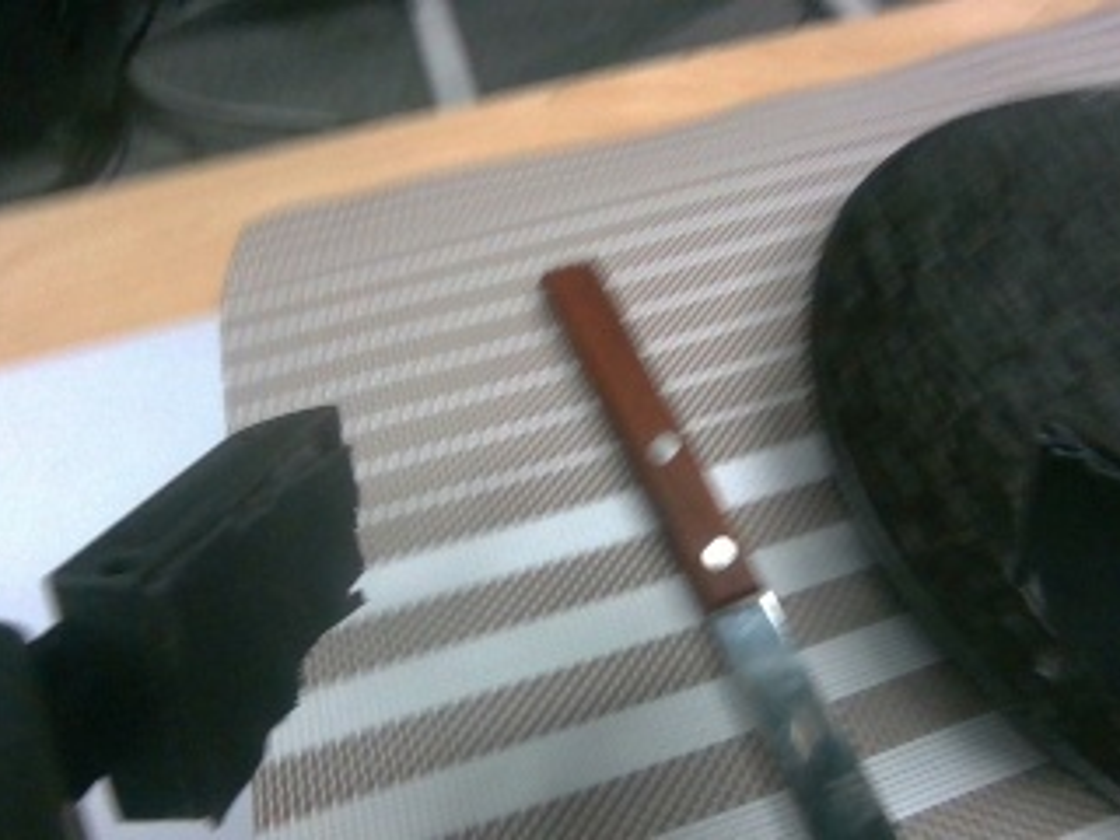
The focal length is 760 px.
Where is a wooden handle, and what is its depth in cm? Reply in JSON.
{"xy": [659, 456], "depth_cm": 16.6}
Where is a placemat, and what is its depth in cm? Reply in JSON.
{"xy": [523, 708], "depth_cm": 14.8}
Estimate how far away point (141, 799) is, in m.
0.066
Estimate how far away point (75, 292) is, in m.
0.236
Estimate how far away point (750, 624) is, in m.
0.149
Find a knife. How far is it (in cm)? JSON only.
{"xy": [831, 792], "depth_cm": 13.5}
